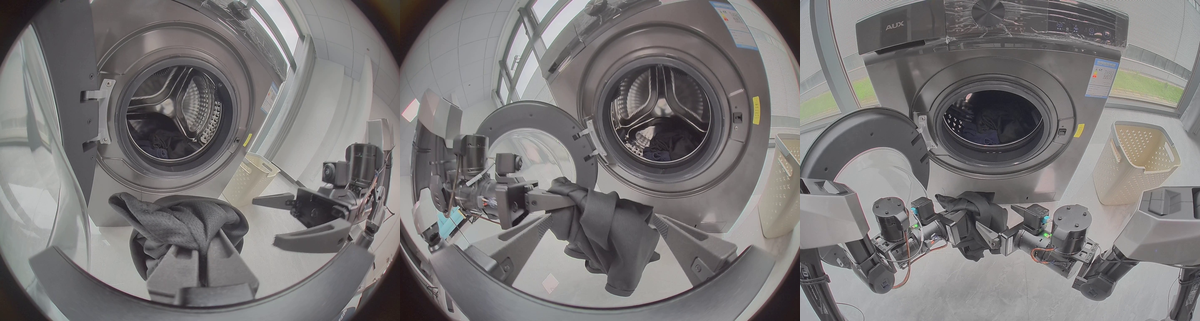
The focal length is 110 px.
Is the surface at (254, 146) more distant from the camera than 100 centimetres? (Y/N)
Y
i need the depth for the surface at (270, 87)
about 28.4 centimetres
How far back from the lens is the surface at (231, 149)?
about 38.7 centimetres
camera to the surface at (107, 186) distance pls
about 23.3 centimetres
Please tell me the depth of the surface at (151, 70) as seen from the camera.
about 15.1 centimetres
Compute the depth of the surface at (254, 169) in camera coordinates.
about 59.7 centimetres
